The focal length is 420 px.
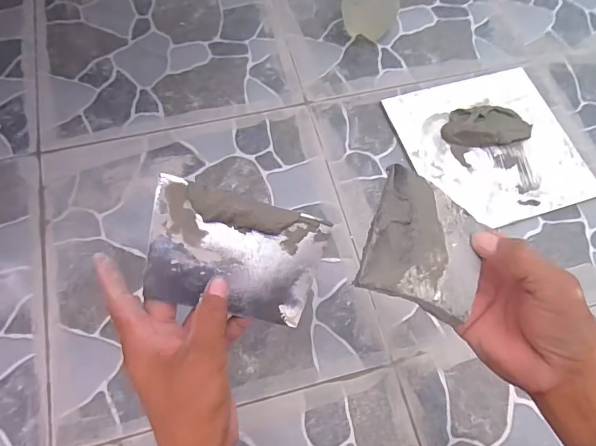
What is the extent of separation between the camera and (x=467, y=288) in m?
0.269

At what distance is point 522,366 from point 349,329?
0.256 m

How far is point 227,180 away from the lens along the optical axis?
585 millimetres

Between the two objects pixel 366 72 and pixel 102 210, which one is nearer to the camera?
pixel 102 210

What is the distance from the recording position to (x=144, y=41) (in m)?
0.668

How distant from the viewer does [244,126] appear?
620mm

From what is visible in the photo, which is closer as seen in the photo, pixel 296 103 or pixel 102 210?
pixel 102 210

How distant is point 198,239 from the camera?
1.043 ft

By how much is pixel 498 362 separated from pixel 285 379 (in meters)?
0.269

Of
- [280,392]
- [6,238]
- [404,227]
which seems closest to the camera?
[404,227]

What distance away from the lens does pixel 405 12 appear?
0.713 m

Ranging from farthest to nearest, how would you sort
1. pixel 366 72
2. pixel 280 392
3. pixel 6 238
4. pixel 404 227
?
pixel 366 72 > pixel 6 238 > pixel 280 392 > pixel 404 227

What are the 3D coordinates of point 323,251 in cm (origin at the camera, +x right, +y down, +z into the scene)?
(2.1, 2.4, 34.4)

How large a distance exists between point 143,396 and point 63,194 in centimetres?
40.0

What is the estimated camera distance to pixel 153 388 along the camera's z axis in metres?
0.273

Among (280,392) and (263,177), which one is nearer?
(280,392)

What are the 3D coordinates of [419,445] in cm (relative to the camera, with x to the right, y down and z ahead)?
(13.6, 25.0, 47.1)

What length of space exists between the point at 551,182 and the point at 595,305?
0.570 ft

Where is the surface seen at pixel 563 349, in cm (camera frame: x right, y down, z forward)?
(16.5, 7.9, 26.1)

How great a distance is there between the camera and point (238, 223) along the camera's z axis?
319mm

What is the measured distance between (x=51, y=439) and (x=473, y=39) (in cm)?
81.2

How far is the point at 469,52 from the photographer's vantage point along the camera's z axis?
0.684 meters

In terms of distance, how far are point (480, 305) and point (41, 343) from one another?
0.481 metres
